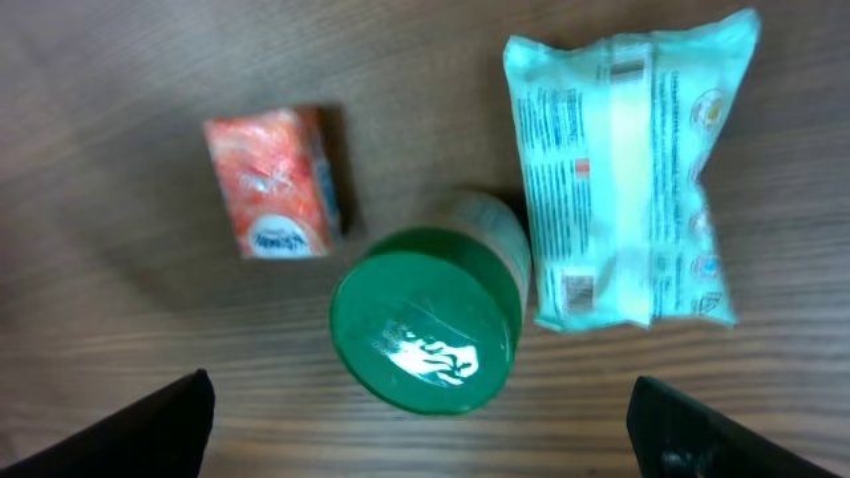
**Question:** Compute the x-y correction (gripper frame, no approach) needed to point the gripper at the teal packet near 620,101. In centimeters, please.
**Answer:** right 6.8, then up 5.3

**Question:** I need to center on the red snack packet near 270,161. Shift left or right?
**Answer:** left

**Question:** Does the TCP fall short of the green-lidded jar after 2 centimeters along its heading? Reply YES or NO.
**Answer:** YES

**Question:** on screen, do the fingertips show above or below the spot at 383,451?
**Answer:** above

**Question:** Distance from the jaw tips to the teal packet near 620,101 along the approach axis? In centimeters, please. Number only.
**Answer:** 8.1

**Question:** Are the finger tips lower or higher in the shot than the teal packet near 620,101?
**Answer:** lower

